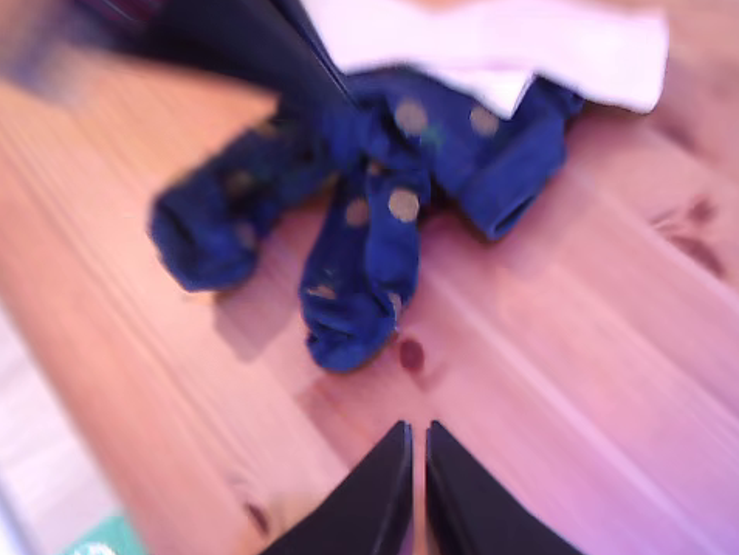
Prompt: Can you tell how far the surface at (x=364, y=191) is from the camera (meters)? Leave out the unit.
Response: 0.346

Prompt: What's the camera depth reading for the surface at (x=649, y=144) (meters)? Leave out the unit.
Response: 0.360

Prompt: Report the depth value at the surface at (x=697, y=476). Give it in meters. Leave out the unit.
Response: 0.278

